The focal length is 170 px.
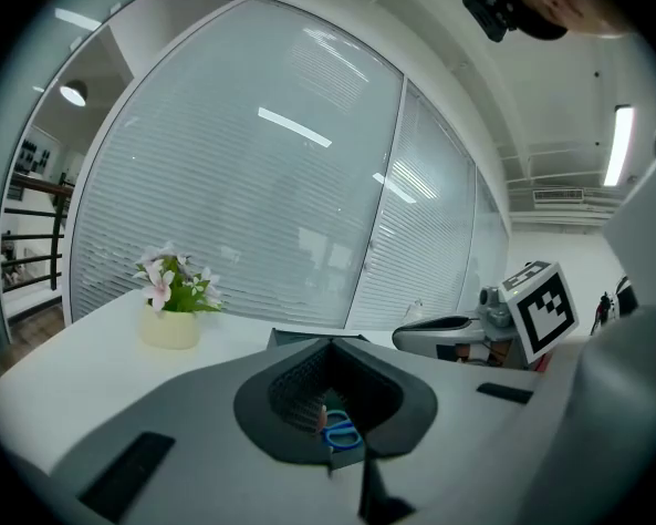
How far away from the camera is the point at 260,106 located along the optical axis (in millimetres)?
434

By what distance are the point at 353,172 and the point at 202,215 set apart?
22.12 inches

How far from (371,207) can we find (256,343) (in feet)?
2.099

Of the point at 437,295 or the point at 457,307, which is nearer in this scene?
the point at 437,295

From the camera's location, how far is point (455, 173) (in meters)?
0.989

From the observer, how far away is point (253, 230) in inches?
19.69

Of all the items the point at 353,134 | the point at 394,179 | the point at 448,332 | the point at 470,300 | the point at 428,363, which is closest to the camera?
the point at 428,363

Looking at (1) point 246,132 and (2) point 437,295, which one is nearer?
(1) point 246,132

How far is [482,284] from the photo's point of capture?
145.0 cm

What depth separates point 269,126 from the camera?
1.517ft

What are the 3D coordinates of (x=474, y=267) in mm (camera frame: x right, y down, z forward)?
(1365, 59, 1256)

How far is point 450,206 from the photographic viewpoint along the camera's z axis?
38.21 inches

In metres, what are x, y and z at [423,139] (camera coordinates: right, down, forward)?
(0.588, -0.769, 0.799)

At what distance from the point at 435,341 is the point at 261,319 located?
1.747 ft

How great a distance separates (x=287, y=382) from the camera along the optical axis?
62mm

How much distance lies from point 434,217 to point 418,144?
0.455m

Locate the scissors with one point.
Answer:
[342,429]

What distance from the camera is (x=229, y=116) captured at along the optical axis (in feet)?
1.314
